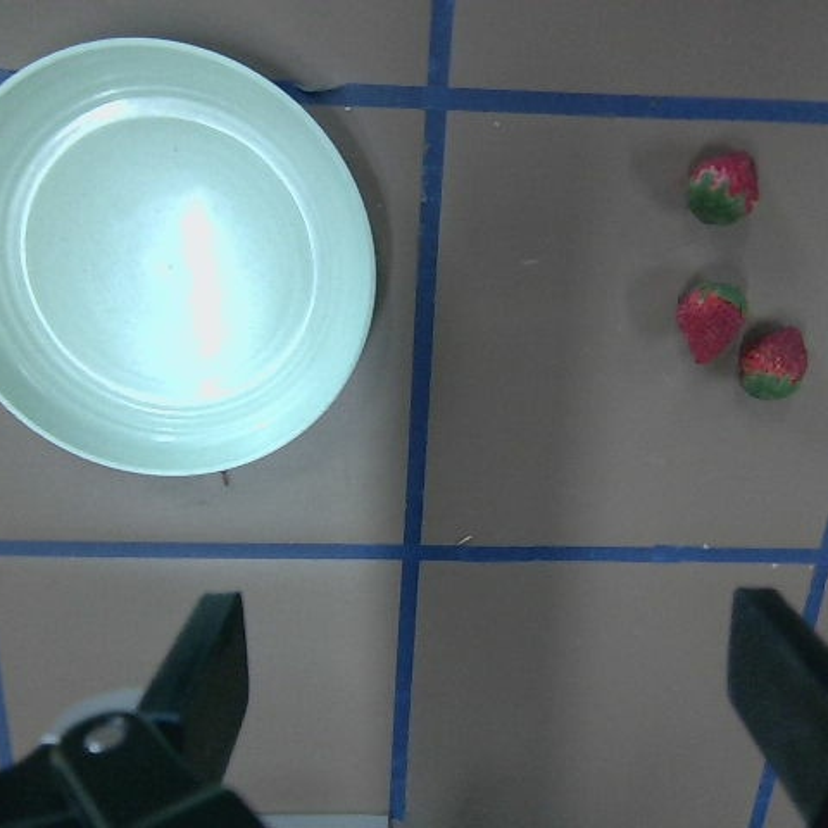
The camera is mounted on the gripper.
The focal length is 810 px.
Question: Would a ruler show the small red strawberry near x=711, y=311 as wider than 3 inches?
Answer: Nope.

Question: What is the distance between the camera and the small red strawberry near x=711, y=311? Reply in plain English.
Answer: I'd say 15.1 inches.

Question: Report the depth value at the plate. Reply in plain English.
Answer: 15.0 inches, roughly.

